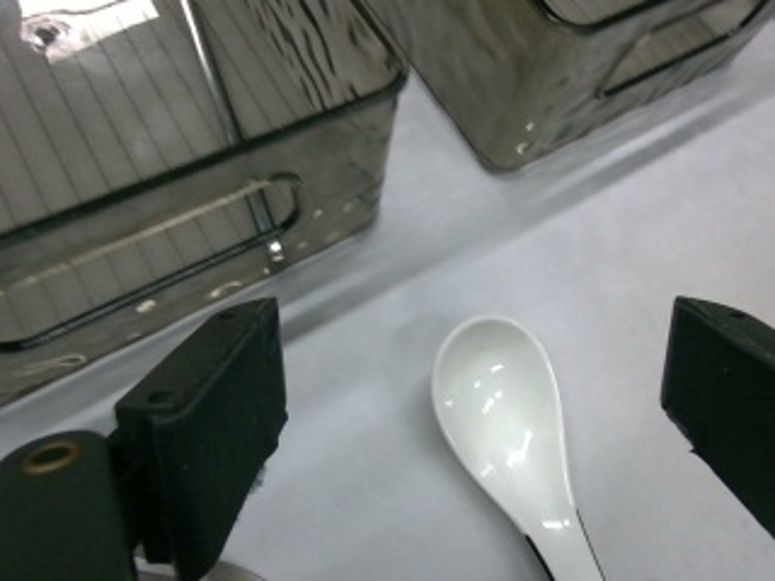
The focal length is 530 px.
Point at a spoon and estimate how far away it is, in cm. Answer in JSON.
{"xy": [507, 436], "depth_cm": 17.7}
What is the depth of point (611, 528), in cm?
17.2
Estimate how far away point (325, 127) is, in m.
0.122
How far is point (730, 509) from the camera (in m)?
0.180
